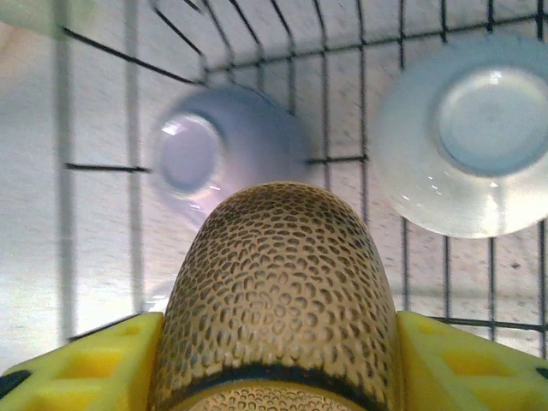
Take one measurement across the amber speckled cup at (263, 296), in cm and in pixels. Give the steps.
True size ≈ 5.7 cm
Edge pixels: (170, 296), (390, 296)
Size in pixels = 390 - 170 = 220 px
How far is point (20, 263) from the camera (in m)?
0.397
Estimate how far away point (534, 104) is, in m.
0.140
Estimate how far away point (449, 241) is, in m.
0.233
